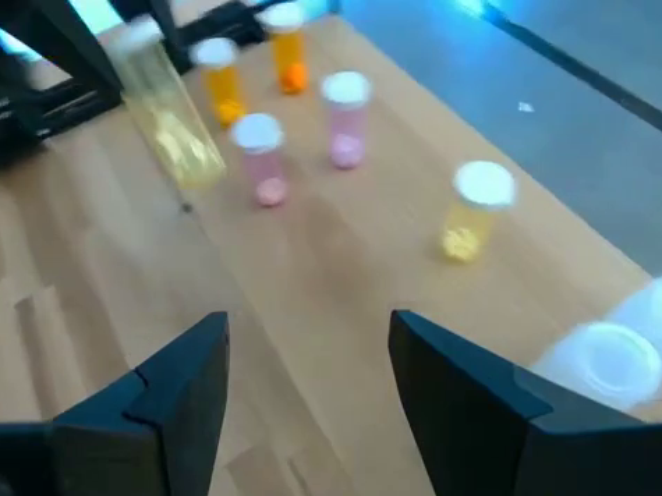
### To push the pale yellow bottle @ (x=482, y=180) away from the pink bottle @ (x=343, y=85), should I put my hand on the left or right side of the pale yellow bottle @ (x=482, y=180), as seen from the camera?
left

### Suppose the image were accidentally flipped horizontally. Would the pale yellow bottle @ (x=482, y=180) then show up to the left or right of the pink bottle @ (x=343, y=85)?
left

